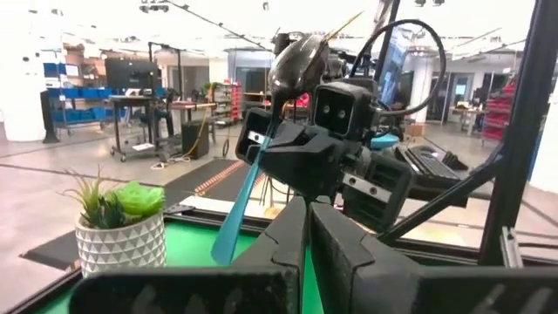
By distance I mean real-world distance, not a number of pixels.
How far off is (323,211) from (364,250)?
2.7 centimetres

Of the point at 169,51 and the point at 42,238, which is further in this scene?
the point at 169,51

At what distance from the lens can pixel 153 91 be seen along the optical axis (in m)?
4.28

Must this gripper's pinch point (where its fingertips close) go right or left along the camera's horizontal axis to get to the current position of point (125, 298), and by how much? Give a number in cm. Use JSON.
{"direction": "left", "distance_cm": 3.0}

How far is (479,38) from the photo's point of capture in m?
4.69

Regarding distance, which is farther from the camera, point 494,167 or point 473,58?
point 473,58

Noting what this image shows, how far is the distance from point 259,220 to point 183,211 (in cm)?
20.7

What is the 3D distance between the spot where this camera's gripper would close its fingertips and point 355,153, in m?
0.17

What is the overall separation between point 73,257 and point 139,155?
8.830 ft

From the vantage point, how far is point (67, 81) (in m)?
5.10

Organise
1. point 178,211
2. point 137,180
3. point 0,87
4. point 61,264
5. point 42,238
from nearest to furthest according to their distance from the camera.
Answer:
point 178,211, point 61,264, point 42,238, point 137,180, point 0,87

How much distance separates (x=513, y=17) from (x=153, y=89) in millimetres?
5734

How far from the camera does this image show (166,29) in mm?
5137

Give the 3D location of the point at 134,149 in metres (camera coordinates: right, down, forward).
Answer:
(-2.296, -0.157, 4.397)

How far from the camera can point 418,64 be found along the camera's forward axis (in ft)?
15.78

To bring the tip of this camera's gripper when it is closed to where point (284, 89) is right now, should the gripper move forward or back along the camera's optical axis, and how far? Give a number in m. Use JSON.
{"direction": "forward", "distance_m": 0.131}

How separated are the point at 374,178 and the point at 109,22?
6.16 meters

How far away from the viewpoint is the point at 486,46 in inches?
185.47

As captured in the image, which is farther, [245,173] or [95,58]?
[95,58]

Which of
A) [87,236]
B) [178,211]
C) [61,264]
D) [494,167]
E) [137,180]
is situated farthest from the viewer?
[137,180]

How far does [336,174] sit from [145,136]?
5.22 m

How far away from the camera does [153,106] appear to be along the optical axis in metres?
4.36

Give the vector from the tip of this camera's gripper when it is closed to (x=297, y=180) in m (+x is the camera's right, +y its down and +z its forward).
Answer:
(0.004, 0.000, 0.137)

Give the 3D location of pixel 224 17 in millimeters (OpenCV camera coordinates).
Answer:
(-1018, -2536, 5024)

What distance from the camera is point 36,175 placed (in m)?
3.52

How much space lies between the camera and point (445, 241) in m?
0.65

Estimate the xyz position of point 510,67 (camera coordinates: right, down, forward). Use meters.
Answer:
(3.869, -1.554, 4.714)
